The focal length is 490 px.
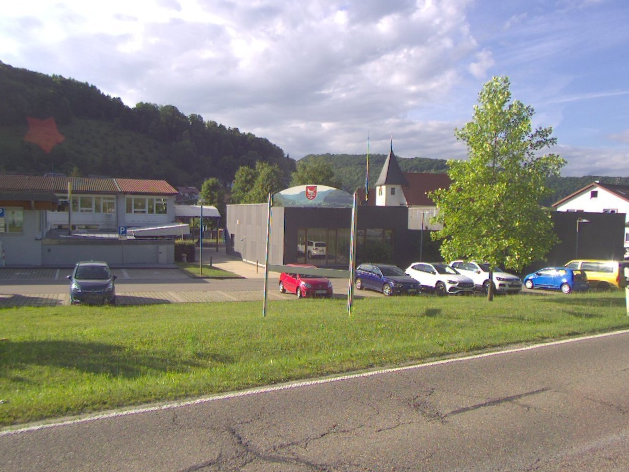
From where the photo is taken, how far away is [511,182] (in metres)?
18.4

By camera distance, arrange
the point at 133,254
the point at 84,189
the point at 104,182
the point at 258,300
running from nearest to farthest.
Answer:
the point at 258,300, the point at 133,254, the point at 84,189, the point at 104,182

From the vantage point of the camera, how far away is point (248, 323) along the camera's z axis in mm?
10656

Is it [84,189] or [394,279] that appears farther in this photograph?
[84,189]

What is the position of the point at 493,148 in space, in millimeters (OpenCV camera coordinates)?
(6363, -3009, 18687)

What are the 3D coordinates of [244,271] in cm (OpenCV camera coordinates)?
(-492, 237, 3385)

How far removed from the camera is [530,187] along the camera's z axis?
18.0 meters

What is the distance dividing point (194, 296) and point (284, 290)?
515cm

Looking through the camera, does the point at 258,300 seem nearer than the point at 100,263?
Yes

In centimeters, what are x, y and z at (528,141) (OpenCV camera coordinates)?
(757, -323, 1877)

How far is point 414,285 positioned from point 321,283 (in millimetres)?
5329

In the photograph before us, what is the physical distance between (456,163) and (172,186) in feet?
130

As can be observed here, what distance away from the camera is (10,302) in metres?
16.9

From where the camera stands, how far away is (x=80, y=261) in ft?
108

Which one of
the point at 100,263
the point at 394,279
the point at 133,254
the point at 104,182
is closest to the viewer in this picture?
the point at 394,279

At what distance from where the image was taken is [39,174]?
5205 cm

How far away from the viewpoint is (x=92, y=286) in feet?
59.6

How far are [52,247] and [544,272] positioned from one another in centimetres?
3208

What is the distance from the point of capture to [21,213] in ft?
100

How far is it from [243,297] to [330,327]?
1155cm

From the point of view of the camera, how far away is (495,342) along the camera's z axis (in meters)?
7.89

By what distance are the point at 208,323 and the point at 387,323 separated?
3846 millimetres

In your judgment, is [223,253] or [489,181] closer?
[489,181]
